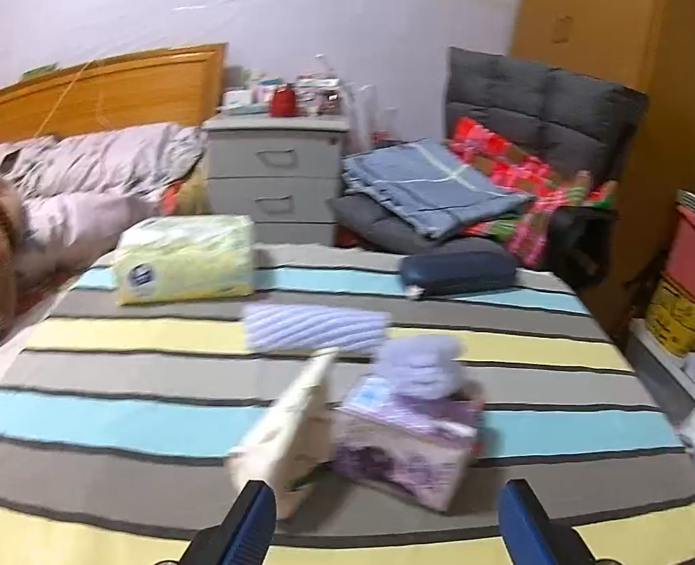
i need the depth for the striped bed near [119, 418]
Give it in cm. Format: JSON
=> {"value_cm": 24.7}
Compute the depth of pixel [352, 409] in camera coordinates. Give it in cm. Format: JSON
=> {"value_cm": 20.3}
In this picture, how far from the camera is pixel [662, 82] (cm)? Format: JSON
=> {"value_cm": 72.6}
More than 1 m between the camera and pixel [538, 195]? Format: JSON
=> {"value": false}
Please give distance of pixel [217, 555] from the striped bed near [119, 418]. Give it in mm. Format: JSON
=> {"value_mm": 218}
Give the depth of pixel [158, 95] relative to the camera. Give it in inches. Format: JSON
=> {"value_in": 51.3}
